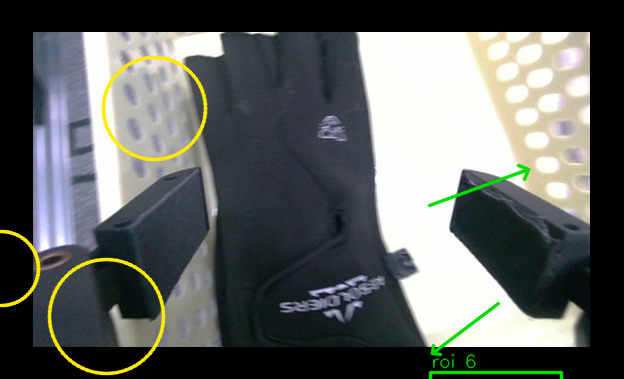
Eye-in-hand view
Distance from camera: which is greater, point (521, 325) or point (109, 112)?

point (521, 325)

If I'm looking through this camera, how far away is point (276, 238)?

13.7 cm

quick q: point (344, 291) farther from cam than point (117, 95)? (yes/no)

yes

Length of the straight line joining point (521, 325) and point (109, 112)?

22.1 cm

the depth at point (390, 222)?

16.4 cm

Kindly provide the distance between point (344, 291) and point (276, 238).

4.0 cm

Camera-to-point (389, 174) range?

17.1 cm

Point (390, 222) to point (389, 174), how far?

2.9 cm

